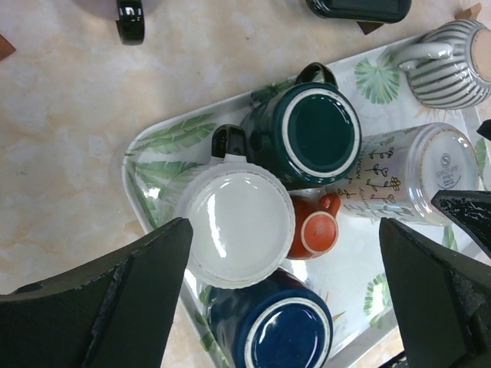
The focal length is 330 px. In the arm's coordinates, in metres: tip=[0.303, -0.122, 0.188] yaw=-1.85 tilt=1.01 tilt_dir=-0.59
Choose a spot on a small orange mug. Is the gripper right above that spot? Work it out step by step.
Small orange mug: at (315, 234)
Spot straight below the gripper: (234, 220)
Offset right in the image ≈ 0.086 m
Offset up in the image ≈ -0.015 m
Image right, in the arm's axes = (cos(yaw), sin(yaw)) = (cos(-1.85), sin(-1.85)) = (-0.276, -0.961)
Image up, in the arm's axes = (-sin(yaw), cos(yaw)) = (0.961, -0.276)
Move = offset right × image right + offset up × image up = 0.086 × (-0.276, -0.961) + (-0.015) × (0.961, -0.276) = (-0.038, -0.079) m
Goal = tip + move = (0.303, -0.122) + (-0.038, -0.079) = (0.265, -0.201) m
Distance to move = √((-0.038)² + (-0.079)²) = 0.088 m
Lined up (within 0.02 m)? 0.088 ≥ 0.02, so no
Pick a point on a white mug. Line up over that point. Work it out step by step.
White mug: at (225, 195)
Spot straight below the gripper: (234, 220)
Offset right in the image ≈ -0.007 m
Offset up in the image ≈ 0.016 m
Image right, in the arm's axes = (cos(yaw), sin(yaw)) = (cos(-1.85), sin(-1.85)) = (-0.276, -0.961)
Image up, in the arm's axes = (-sin(yaw), cos(yaw)) = (0.961, -0.276)
Move = offset right × image right + offset up × image up = -0.007 × (-0.276, -0.961) + 0.016 × (0.961, -0.276) = (0.017, 0.002) m
Goal = tip + move = (0.303, -0.122) + (0.017, 0.002) = (0.320, -0.120) m
Distance to move = √(0.017² + 0.002²) = 0.017 m
Lined up to begin with (within 0.02 m)? 0.017 < 0.02, so yes
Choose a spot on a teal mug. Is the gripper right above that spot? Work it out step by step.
Teal mug: at (301, 126)
Spot straight below the gripper: (234, 220)
Offset right in the image ≈ 0.054 m
Offset up in the image ≈ 0.069 m
Image right, in the arm's axes = (cos(yaw), sin(yaw)) = (cos(-1.85), sin(-1.85)) = (-0.276, -0.961)
Image up, in the arm's axes = (-sin(yaw), cos(yaw)) = (0.961, -0.276)
Move = offset right × image right + offset up × image up = 0.054 × (-0.276, -0.961) + 0.069 × (0.961, -0.276) = (0.051, -0.071) m
Goal = tip + move = (0.303, -0.122) + (0.051, -0.071) = (0.354, -0.193) m
Distance to move = √(0.051² + (-0.071)²) = 0.087 m
Lined up (within 0.02 m)? 0.087 ≥ 0.02, so no
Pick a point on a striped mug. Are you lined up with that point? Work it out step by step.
Striped mug: at (451, 64)
Spot straight below the gripper: (234, 220)
Offset right in the image ≈ 0.252 m
Offset up in the image ≈ 0.163 m
Image right, in the arm's axes = (cos(yaw), sin(yaw)) = (cos(-1.85), sin(-1.85)) = (-0.276, -0.961)
Image up, in the arm's axes = (-sin(yaw), cos(yaw)) = (0.961, -0.276)
Move = offset right × image right + offset up × image up = 0.252 × (-0.276, -0.961) + 0.163 × (0.961, -0.276) = (0.087, -0.287) m
Goal = tip + move = (0.303, -0.122) + (0.087, -0.287) = (0.390, -0.409) m
Distance to move = √(0.087² + (-0.287)²) = 0.300 m
Lined up (within 0.02 m)? 0.300 ≥ 0.02, so no
